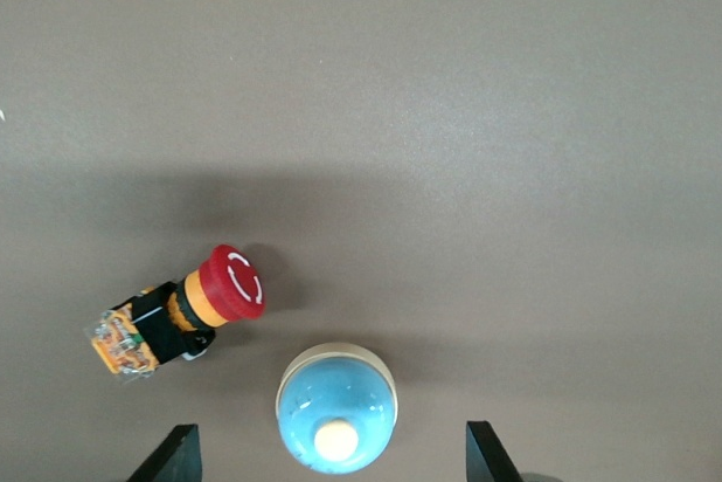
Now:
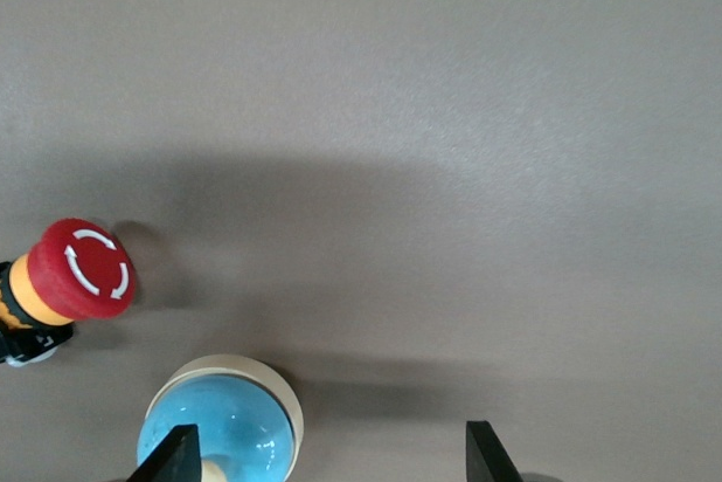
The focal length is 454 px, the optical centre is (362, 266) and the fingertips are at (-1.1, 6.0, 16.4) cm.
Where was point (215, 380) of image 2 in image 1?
[331, 362]
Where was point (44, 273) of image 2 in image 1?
[218, 287]
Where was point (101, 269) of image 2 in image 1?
[247, 282]
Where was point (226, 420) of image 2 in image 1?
[344, 391]
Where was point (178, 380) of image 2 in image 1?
[301, 365]
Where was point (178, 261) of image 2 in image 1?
[294, 271]
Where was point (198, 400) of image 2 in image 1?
[320, 379]
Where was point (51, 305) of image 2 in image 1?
[220, 311]
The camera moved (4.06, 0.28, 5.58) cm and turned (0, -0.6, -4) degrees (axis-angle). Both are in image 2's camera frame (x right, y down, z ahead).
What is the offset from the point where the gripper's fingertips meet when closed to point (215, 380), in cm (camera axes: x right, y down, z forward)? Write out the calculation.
In image 1: (331, 362)
Lens distortion: small
Corrected for the turn = (331, 362) rotated by (0, 0.6, 4) degrees = (329, 360)
Parallax in x = 329 - 215 = 114 px
Pixels from centre = 329 - 362 = -33 px
Depth = (focal length * move right - pixels from centre * move ahead) / parallax = (454 * 4.06 - (-33) * 5.58) / 114 = (1843.24 - (-184.14)) / 114 = 2027.38 / 114 = 17.8 cm
Right of the camera = (x - centre x) * depth / focal length = (215 - 362) * 17.8 / 454 = -5.8 cm
Down from the camera = (y - centre y) * depth / focal length = (380 - 266) * 17.8 / 454 = 4.5 cm
Offset = (right, down, depth) - fingertips = (-5.8, 4.5, 17.8) - (-1.1, 6.0, 16.4) = (-4.7, -1.5, 1.4) cm
Between the fingers? no
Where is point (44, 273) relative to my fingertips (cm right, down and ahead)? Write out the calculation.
In image 1: (218, 287)
Lens distortion: small
Corrected for the turn = (218, 287) rotated by (0, 0.6, 4) degrees = (222, 277)
Parallax in x = 222 - 44 = 178 px
Pixels from centre = 222 - 362 = -140 px
Depth = (focal length * move right - pixels from centre * move ahead) / parallax = (454 * 4.06 - (-140) * 5.58) / 178 = (1843.24 - (-781.2)) / 178 = 2624.44 / 178 = 14.7 cm
Right of the camera = (x - centre x) * depth / focal length = (44 - 362) * 14.7 / 454 = -10.3 cm
Down from the camera = (y - centre y) * depth / focal length = (273 - 266) * 14.7 / 454 = 0.2 cm
Offset = (right, down, depth) - fingertips = (-10.3, 0.2, 14.7) - (-1.1, 6.0, 16.4) = (-9.2, -5.8, -1.7) cm
Between the fingers? no
